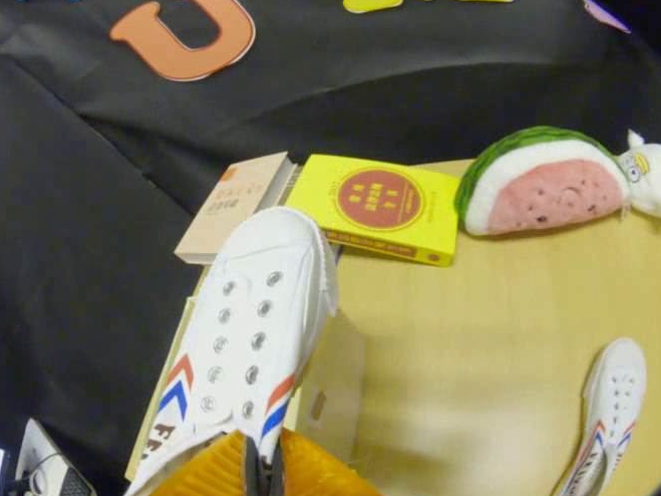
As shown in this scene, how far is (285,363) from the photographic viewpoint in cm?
12.4

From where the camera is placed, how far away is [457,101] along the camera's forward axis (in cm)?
52.6

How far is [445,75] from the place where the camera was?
0.487 metres

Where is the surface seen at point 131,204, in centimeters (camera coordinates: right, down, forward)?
(-53.7, -15.6, 76.7)

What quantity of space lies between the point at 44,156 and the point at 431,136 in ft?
3.028

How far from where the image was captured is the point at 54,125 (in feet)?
1.831

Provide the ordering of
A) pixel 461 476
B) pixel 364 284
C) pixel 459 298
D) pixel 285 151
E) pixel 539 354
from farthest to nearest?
pixel 285 151
pixel 364 284
pixel 459 298
pixel 539 354
pixel 461 476

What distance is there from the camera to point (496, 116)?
52.4cm

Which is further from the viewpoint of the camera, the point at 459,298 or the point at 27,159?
the point at 27,159

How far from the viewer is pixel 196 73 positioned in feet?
1.829

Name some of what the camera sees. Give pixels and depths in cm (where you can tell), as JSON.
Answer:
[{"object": "small white plush", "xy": [658, 179]}, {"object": "pale storage box", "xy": [335, 388], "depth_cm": 30.4}, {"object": "tan book", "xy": [234, 205], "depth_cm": 55.5}, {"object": "wooden table", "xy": [483, 337], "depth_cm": 36.6}, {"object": "watermelon-slice plush", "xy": [539, 182]}, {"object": "yellow book", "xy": [381, 207], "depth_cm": 49.0}]

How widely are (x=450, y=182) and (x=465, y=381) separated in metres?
0.352

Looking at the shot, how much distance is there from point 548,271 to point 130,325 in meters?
0.976

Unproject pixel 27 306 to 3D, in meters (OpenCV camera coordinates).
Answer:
(-0.745, 0.142, 0.525)

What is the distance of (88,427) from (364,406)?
0.861 m

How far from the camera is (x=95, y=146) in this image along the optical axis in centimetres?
66.7

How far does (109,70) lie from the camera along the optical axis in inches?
20.79

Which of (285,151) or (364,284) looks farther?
(285,151)
